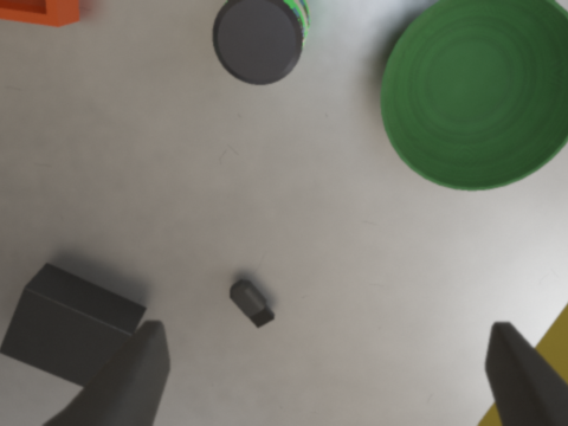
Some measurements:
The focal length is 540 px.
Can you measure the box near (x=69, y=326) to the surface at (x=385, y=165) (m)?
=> approx. 0.334 m
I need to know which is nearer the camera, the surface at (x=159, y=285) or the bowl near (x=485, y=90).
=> the bowl near (x=485, y=90)
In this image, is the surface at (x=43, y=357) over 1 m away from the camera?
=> no
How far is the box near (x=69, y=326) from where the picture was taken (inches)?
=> approx. 20.9 in
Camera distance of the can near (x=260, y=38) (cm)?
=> approx. 31.3 cm
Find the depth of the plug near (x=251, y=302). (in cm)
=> approx. 53.5 cm
